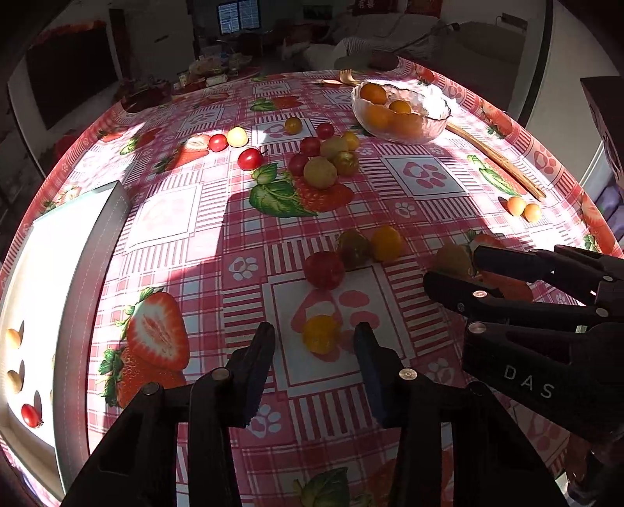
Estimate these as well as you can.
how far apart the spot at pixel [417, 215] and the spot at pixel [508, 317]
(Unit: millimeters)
The estimated distance from the spot at pixel [508, 317] to the spot at pixel [417, 215] is 120 millimeters.
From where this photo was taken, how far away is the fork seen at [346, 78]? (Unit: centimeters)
From the lens, the fork seen at [346, 78] is about 39.9 centimeters away.
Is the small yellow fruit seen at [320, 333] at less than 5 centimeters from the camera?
No.
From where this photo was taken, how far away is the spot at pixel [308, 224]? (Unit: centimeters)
The spot at pixel [308, 224] sits 16.9 centimeters from the camera.
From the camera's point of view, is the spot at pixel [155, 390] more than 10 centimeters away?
No.
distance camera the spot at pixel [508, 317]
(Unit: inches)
In camera coordinates, the spot at pixel [508, 317] has a depth of 2.8 inches.
